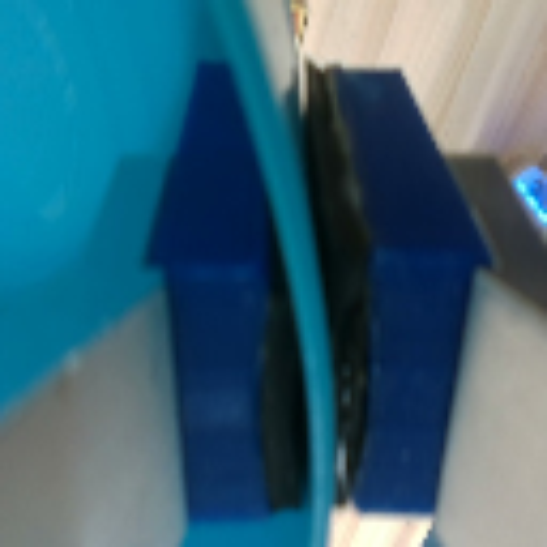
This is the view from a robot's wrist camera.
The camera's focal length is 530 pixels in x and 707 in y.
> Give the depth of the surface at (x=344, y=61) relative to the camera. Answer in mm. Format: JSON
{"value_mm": 616}
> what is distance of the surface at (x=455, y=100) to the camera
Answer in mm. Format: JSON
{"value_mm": 638}
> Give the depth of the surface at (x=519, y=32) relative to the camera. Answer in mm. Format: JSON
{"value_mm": 610}
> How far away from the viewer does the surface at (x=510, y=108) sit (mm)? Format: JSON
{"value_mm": 644}
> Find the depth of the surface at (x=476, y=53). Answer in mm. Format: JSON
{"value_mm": 619}
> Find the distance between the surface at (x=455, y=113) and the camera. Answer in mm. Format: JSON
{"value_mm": 644}
